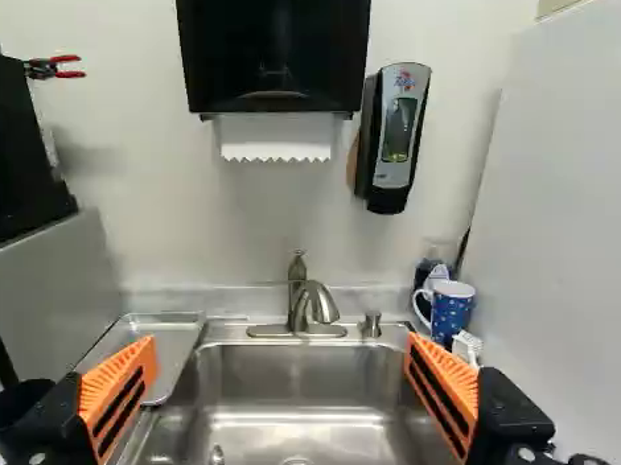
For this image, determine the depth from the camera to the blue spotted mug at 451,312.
Depth: 744 mm.

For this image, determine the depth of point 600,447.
Depth: 431 mm.

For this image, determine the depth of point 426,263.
Depth: 850 mm.

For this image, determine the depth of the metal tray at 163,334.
Depth: 765 mm.

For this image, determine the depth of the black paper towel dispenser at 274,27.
Depth: 515 mm.

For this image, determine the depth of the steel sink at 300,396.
Depth: 778 mm.

